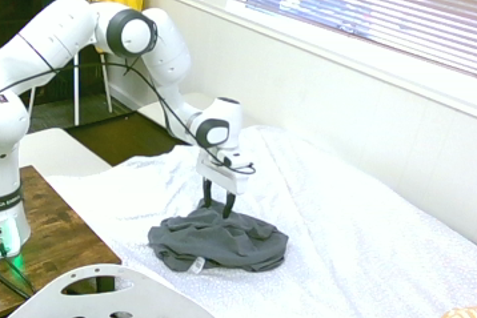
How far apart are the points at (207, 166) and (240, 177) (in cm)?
14.1
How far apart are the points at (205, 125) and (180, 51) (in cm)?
23.0
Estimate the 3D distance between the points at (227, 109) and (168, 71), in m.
0.250
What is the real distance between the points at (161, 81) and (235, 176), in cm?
35.0
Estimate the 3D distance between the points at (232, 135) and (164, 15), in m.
0.409
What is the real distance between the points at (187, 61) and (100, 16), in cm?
23.7
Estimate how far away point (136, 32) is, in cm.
107.0
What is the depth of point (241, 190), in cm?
145.7
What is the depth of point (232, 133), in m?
1.440
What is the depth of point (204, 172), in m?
1.567
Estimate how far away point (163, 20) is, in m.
1.169
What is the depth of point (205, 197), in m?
1.595
